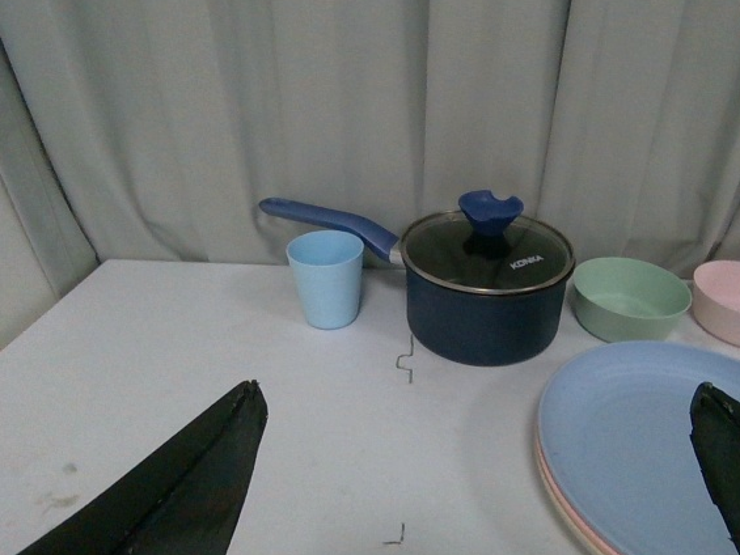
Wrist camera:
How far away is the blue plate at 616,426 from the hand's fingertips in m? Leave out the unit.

0.367

